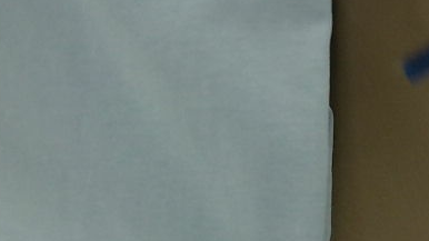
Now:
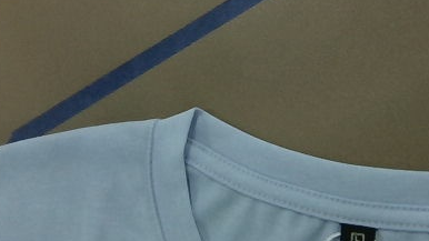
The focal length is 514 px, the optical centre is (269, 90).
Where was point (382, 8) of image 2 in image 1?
out of view
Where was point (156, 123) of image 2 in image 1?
out of view
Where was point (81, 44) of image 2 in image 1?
out of view
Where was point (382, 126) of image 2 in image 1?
out of view
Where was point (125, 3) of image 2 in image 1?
out of view
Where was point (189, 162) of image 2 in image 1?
out of view
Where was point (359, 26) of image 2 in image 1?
out of view
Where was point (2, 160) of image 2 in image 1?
out of view
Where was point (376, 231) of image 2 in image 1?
out of view
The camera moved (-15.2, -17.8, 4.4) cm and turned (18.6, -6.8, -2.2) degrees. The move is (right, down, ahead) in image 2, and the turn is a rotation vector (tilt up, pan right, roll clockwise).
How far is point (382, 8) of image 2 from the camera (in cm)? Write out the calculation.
Same point in image 1: out of view, so can't triangulate
Estimated depth: about 23.8 cm
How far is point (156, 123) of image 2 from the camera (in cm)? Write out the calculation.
Same point in image 1: out of view, so can't triangulate
Estimated depth: about 24.2 cm
